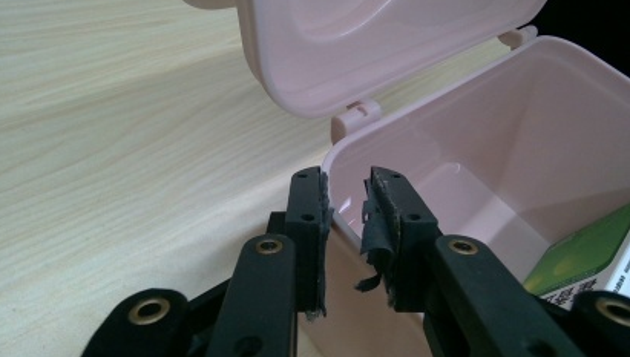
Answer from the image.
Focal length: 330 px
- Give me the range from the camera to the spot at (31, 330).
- Approximately 6.8 inches
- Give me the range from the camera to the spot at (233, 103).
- Approximately 11.7 inches
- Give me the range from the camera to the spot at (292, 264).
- Approximately 2.6 inches
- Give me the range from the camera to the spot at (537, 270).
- Approximately 9.7 inches
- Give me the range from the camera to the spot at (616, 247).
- Approximately 6.8 inches
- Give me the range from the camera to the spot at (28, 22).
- Approximately 11.8 inches
